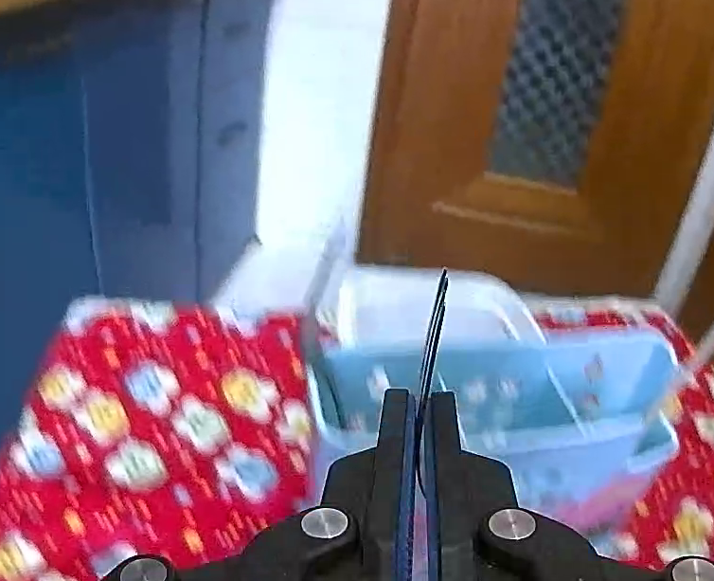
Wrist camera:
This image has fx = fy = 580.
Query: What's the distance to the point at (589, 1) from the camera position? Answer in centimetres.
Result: 115.9 centimetres
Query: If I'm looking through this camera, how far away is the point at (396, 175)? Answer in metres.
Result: 1.473 metres
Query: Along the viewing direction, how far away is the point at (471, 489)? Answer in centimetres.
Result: 9.2 centimetres
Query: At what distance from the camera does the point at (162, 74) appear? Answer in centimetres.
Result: 88.1 centimetres
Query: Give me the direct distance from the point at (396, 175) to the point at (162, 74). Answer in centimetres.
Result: 73.1 centimetres
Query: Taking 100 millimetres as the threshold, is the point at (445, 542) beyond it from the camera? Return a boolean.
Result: false
